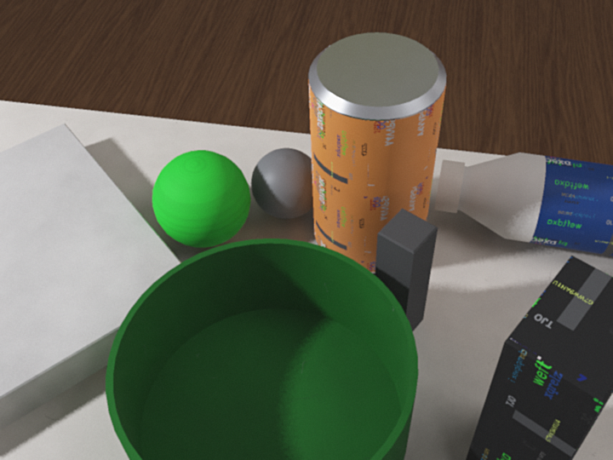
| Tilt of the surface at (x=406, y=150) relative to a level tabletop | 90° |
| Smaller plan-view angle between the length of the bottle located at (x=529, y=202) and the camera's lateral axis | 14° |
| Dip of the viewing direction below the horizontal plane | 49° |
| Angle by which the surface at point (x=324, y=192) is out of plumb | 0° |
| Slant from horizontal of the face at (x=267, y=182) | 49° |
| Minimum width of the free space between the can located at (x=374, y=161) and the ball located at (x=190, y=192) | 37 millimetres |
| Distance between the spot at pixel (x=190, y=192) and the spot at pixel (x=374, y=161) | 107 millimetres |
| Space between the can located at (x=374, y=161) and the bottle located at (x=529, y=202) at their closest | 5 millimetres |
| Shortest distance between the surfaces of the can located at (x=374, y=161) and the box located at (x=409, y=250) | 18 millimetres |
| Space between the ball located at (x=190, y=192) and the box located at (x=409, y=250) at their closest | 91 millimetres |
